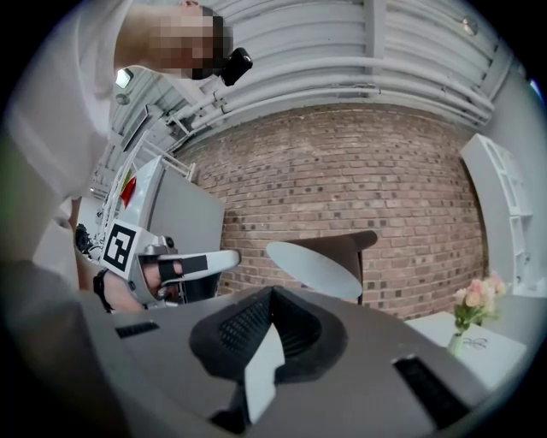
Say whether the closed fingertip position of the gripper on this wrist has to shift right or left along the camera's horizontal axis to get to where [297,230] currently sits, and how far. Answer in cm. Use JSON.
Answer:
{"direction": "right", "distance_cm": 14.9}

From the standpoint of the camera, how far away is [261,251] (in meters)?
0.816

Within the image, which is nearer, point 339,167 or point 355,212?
point 355,212

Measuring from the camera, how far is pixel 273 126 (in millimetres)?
1094

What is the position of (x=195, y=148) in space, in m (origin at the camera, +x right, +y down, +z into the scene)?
(-1.081, -0.947, 1.489)

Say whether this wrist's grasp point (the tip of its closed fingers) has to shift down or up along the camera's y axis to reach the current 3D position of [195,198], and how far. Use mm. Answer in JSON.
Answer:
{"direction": "up", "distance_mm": 163}

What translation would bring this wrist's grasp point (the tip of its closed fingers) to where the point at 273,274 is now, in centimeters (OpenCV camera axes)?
(0.4, 29.1, 64.7)

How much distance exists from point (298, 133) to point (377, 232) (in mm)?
952

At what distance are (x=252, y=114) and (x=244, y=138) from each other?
1.332ft

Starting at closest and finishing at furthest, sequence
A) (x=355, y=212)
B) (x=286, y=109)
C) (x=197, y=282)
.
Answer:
(x=197, y=282) < (x=355, y=212) < (x=286, y=109)

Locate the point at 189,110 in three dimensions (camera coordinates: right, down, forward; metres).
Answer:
(-0.928, -1.167, 1.020)

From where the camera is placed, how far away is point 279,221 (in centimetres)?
82.9

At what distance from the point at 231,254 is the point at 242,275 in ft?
2.472

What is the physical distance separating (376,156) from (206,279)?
1.117m

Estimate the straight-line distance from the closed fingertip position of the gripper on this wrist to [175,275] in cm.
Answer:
11.3

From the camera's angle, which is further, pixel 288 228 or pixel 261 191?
pixel 261 191

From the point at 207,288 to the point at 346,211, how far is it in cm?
76.9

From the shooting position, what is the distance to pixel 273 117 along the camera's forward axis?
44.83 inches

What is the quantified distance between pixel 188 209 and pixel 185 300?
1.961 feet

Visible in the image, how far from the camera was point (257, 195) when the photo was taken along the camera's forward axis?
3.054 feet

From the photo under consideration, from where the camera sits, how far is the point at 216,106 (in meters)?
1.118

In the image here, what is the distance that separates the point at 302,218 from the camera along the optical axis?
2.571 feet

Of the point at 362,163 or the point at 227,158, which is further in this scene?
the point at 227,158

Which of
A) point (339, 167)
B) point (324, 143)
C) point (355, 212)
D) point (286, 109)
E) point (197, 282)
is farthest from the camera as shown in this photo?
point (286, 109)

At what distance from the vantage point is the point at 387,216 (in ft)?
2.031

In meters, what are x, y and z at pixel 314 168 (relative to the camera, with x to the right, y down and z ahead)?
(0.279, -0.337, 0.843)

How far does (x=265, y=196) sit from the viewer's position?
909 mm
